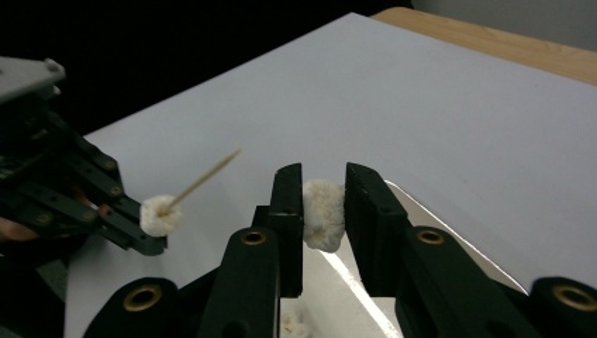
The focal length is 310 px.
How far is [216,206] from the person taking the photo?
0.288 m

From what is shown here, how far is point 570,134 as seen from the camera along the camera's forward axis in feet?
0.830

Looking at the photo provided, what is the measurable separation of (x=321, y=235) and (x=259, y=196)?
198 millimetres

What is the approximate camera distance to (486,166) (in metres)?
0.249

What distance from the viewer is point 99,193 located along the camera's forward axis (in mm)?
208

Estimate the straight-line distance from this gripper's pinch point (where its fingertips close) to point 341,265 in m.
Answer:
0.122

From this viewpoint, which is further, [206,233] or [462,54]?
[462,54]

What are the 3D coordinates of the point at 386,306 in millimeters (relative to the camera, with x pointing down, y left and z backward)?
(86, -56, -191)

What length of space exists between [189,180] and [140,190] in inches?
2.26

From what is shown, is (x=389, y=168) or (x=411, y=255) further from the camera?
(x=389, y=168)

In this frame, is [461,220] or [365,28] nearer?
[461,220]

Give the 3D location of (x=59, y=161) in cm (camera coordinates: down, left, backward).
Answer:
(-0.6, 15.6, -19.9)

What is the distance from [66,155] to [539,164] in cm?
34.8

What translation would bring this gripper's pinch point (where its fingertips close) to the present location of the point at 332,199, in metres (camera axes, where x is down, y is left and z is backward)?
(0.001, -0.002, 0.015)

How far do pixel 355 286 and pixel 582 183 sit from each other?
0.182 m

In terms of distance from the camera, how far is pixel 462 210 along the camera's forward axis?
0.227 metres

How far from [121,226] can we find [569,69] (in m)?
0.453

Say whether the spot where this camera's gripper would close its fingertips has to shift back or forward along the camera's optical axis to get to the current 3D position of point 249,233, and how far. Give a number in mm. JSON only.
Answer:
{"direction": "back", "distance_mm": 40}

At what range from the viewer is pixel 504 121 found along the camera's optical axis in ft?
0.914

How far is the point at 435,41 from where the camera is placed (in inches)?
16.13

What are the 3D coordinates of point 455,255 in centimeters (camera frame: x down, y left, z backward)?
(1.8, -3.3, -6.3)

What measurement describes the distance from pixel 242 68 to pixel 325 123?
0.218m

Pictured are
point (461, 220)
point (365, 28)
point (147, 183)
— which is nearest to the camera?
point (461, 220)

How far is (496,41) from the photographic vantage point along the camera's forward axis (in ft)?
1.346

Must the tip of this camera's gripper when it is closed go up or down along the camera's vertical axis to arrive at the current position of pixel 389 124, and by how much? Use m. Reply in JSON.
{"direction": "up", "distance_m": 0.055}

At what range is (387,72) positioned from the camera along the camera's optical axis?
382mm

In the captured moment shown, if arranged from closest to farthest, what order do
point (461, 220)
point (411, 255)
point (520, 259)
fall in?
point (411, 255) < point (520, 259) < point (461, 220)
